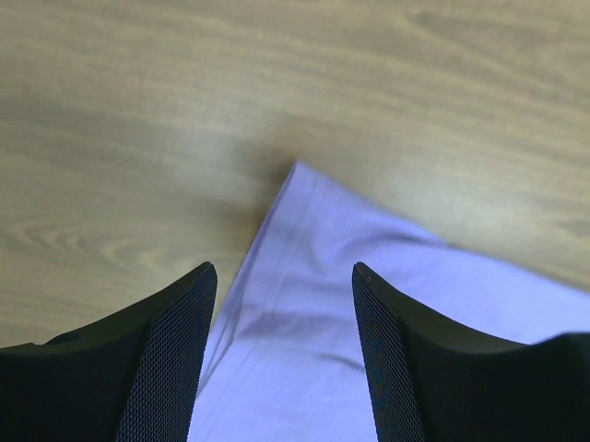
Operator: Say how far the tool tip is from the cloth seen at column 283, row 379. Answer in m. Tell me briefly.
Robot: Distance from the fingertips to the cloth: 0.115 m.
